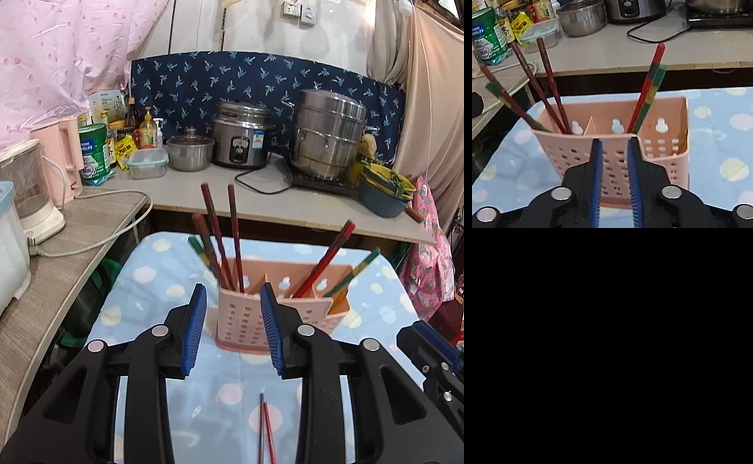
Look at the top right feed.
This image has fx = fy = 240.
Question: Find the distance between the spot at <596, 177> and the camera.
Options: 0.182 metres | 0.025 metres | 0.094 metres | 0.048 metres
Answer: 0.094 metres

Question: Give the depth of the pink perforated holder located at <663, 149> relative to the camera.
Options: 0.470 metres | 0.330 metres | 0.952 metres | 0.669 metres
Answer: 0.330 metres

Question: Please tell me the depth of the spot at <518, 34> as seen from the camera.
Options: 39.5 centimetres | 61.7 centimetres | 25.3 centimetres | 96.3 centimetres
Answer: 96.3 centimetres

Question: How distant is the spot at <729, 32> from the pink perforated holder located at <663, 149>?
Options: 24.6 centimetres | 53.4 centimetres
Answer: 53.4 centimetres

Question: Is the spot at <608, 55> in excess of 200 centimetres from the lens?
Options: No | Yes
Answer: No

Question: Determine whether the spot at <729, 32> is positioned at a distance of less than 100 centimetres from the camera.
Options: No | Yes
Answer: Yes

